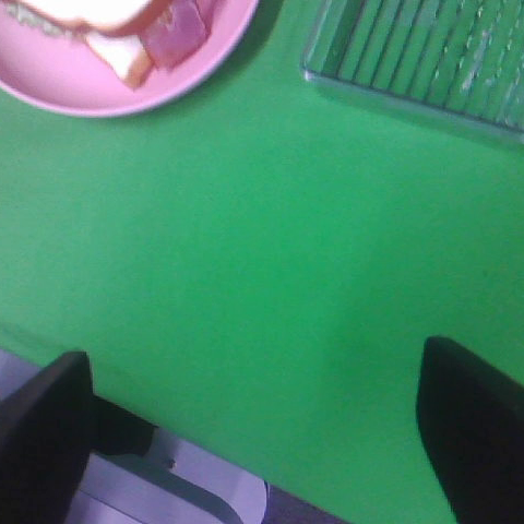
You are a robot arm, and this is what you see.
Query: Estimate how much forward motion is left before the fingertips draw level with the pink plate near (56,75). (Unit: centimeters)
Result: Around 27.0 centimeters to go.
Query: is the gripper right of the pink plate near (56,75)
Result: yes
